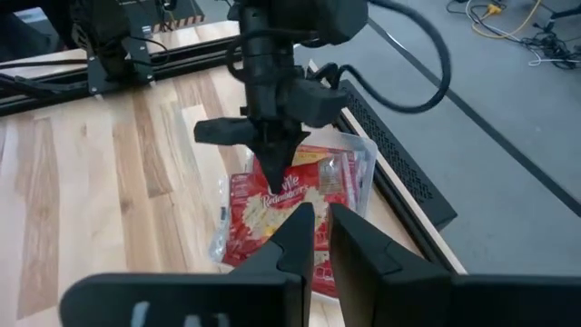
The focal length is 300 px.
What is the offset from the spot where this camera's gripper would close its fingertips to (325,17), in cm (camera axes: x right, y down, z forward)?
(1.7, -14.9, 15.0)

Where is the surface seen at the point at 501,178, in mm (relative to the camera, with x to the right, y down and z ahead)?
(1198, 72, 1684)

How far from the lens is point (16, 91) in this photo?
570mm

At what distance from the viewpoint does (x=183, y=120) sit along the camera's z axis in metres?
0.578

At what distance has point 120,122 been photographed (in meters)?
0.569

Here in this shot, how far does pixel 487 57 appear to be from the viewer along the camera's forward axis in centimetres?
241.4

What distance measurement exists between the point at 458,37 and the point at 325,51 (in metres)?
1.228

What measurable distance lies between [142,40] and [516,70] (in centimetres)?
273.4

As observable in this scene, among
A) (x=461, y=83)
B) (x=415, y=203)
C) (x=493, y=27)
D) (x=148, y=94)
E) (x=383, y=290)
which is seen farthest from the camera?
(x=493, y=27)

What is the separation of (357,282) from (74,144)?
2.029 ft

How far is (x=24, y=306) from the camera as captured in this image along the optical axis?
0.377m

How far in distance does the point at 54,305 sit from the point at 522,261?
1822 millimetres

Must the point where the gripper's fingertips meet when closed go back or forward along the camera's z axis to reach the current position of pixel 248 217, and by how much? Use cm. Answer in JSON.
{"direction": "forward", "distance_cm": 26.1}

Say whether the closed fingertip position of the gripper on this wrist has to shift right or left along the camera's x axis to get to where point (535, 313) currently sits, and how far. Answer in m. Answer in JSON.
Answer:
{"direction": "right", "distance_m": 0.018}

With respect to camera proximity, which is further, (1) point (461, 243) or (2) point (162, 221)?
(1) point (461, 243)

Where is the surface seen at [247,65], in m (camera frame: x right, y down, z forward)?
(-0.050, -0.107, 0.315)

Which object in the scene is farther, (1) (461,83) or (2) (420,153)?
(1) (461,83)

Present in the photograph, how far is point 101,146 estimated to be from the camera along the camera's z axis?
20.96 inches

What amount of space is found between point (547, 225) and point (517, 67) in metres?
1.458

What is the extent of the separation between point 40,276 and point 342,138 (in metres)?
0.477

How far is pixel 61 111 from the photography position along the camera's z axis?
57.8cm

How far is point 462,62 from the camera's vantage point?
2.360 metres

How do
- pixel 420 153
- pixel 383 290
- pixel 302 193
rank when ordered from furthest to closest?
1. pixel 420 153
2. pixel 302 193
3. pixel 383 290

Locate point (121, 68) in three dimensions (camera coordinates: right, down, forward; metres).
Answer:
(-0.350, -0.197, 0.592)

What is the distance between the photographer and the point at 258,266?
6.1cm

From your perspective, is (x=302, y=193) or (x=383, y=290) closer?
(x=383, y=290)

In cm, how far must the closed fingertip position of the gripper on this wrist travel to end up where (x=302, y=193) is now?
28.8
